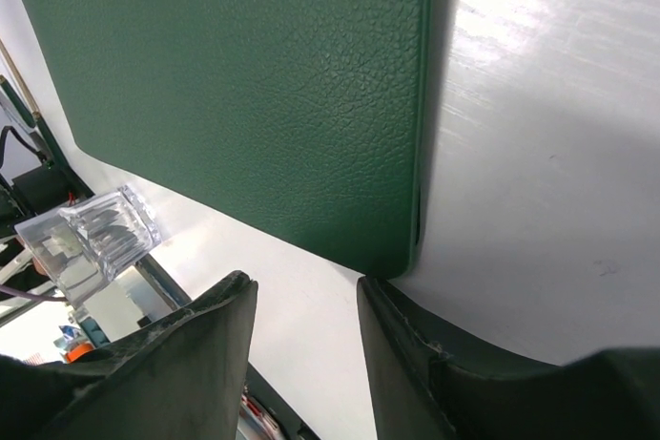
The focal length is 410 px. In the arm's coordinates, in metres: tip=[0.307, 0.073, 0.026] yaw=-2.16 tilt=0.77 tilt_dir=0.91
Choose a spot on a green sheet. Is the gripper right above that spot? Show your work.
Green sheet: pixel (246, 99)
Spot straight below the gripper: (331, 258)
Error right in the image ≈ -0.041 m
Error up in the image ≈ 0.049 m
Image right, in the arm's axes = (cos(yaw), sin(yaw)) = (cos(-2.16), sin(-2.16)) = (-0.556, -0.831)
Image up, in the arm's axes = (-sin(yaw), cos(yaw)) = (0.831, -0.556)
Move = error right × image right + error up × image up = -0.041 × (-0.556, -0.831) + 0.049 × (0.831, -0.556) = (0.064, 0.007) m
Target = tip + move = (0.307, 0.073) + (0.064, 0.007) = (0.371, 0.080) m
Distance to move = √(0.064² + 0.007²) = 0.064 m
Lined up (within 0.02 m)? 0.064 ≥ 0.02, so no
